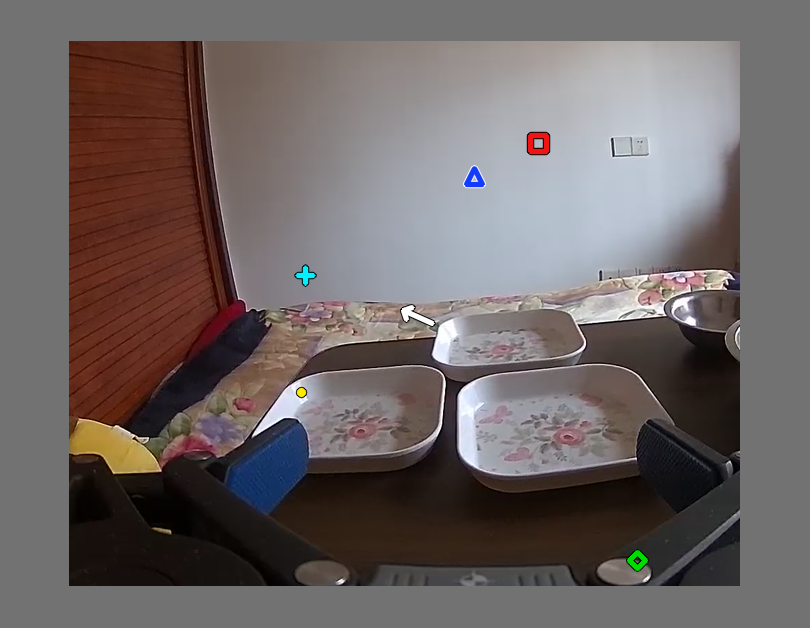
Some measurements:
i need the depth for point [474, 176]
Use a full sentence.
Point [474, 176] has a depth from the camera of 2.23 m.

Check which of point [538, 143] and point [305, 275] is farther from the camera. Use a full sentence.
When point [538, 143] and point [305, 275] are compared by camera distance, the farther is point [305, 275].

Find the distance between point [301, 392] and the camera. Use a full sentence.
The depth of point [301, 392] is 0.49 m.

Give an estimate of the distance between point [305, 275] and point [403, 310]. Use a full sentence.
The real-world distance between point [305, 275] and point [403, 310] is approximately 1.02 m.

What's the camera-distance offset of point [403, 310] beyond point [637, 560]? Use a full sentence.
The range offset of point [403, 310] beyond point [637, 560] is 1.55 m.

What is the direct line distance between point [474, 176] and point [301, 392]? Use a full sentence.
Between point [474, 176] and point [301, 392], the distance is 1.92 m.

